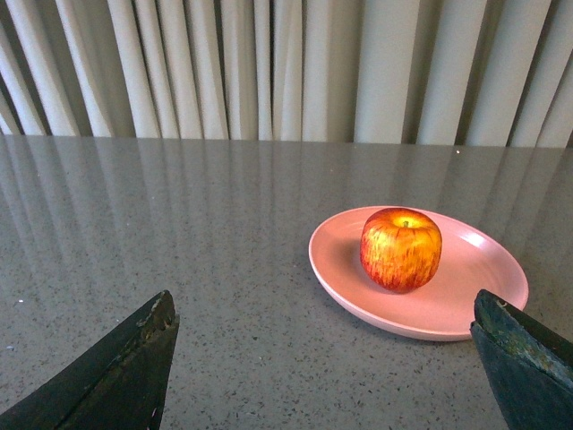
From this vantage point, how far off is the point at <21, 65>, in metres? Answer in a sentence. The point at <21, 65> has a depth from the camera of 0.685 m.
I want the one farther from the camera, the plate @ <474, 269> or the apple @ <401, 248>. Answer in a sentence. Ranking the plate @ <474, 269> and the apple @ <401, 248> by depth, the farther comes out as the plate.
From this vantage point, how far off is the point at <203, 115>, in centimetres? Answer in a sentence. Measured from the camera, the point at <203, 115> is 72.3 cm away.
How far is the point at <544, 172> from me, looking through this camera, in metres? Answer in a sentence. The camera sees the point at <544, 172> at a depth of 0.611 m.
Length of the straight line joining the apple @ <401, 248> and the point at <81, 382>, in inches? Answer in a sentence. As the crow flies, the apple @ <401, 248> to the point at <81, 382> is 10.2 in.
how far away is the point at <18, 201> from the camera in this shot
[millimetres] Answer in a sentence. Measured from the camera, the point at <18, 201> is 491 mm away.
